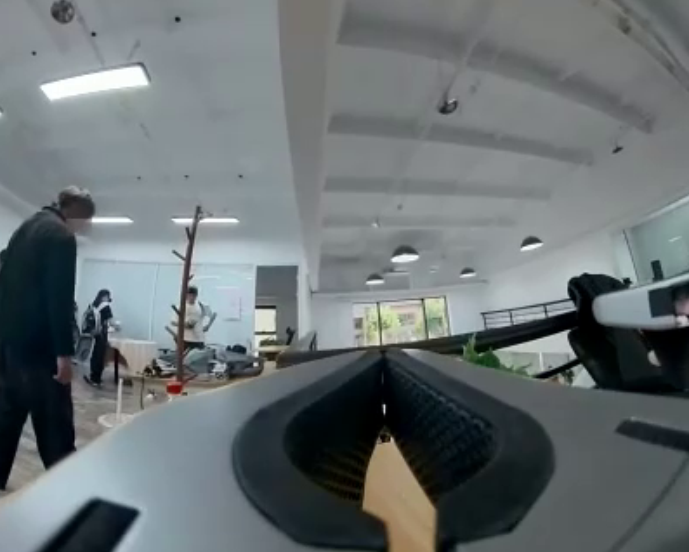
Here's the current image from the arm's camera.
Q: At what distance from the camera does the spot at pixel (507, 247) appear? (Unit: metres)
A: About 7.27 m from the camera.
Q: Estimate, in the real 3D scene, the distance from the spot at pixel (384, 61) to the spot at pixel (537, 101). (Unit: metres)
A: It's about 2.49 m.
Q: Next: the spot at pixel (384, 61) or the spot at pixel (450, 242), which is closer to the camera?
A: The spot at pixel (384, 61), it seems.
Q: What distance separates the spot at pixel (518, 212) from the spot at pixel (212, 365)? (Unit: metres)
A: Estimated: 7.75 m.
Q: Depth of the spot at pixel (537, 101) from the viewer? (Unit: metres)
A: Approximately 2.72 m.
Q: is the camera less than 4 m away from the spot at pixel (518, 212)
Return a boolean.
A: false
